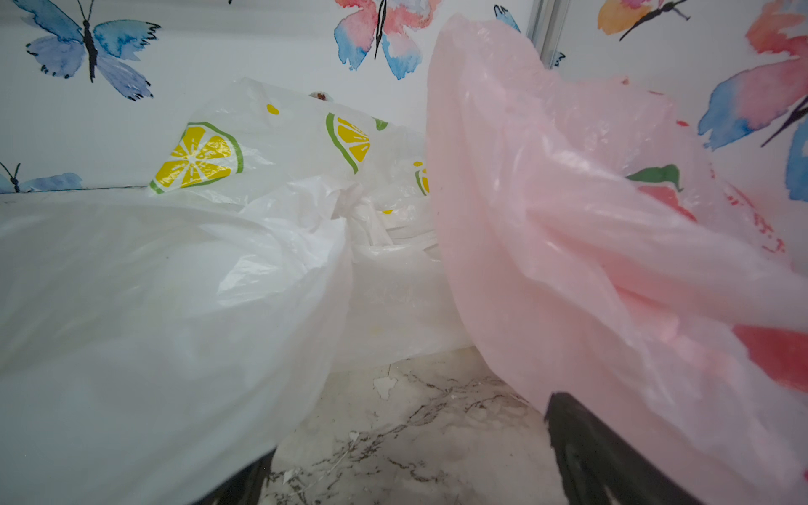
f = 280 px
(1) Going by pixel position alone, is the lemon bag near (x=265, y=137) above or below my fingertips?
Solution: The lemon bag near (x=265, y=137) appears above the fingertips in the camera image.
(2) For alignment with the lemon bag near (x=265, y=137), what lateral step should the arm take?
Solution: I'd say 12.3 centimeters to the left.
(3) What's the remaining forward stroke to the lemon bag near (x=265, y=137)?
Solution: Looks like 19.3 centimeters.
